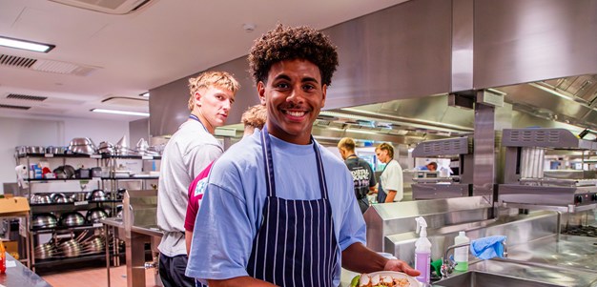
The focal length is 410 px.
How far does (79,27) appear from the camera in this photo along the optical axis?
3.73 m

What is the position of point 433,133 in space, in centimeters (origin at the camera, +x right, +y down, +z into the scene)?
(196, -14, 591)

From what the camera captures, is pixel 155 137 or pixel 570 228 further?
pixel 155 137

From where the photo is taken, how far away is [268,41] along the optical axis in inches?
41.2

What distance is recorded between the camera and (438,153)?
2.93m

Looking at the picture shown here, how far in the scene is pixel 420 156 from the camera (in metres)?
3.05

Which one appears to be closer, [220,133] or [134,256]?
[134,256]

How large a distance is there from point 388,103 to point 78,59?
3.63 m

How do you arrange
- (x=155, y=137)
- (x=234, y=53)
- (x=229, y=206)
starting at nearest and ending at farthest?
(x=229, y=206)
(x=234, y=53)
(x=155, y=137)

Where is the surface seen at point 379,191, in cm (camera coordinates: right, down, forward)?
(105, 62, 534)

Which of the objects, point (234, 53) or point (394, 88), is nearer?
point (394, 88)

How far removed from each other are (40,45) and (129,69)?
3.71 ft

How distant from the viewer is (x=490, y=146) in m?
2.89

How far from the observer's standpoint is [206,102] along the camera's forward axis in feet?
7.06

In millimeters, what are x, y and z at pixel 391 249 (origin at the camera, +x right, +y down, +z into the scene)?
(414, 472, 1817)

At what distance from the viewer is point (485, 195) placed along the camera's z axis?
2.82m

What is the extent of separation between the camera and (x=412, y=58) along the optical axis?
3.09 m

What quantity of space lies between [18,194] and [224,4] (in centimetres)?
573

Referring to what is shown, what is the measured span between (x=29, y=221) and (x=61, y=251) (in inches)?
26.1

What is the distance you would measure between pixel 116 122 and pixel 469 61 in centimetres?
1050

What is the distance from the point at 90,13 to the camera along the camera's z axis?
3.38 metres

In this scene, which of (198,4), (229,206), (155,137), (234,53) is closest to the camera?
(229,206)

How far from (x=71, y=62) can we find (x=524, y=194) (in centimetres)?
496
